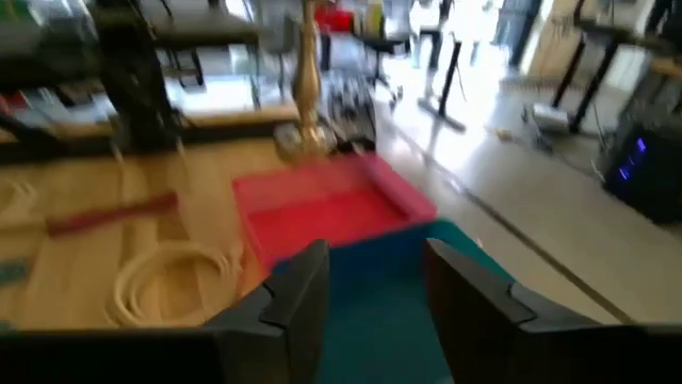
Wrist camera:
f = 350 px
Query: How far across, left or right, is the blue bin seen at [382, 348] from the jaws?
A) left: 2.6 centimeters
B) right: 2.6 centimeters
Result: B) right: 2.6 centimeters
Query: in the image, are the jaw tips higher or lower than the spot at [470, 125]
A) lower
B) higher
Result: A) lower
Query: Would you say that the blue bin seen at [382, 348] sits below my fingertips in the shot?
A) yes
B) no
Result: A) yes
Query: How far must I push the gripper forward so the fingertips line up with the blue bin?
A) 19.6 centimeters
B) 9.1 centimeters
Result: A) 19.6 centimeters
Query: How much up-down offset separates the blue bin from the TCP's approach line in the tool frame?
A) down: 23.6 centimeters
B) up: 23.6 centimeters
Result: A) down: 23.6 centimeters
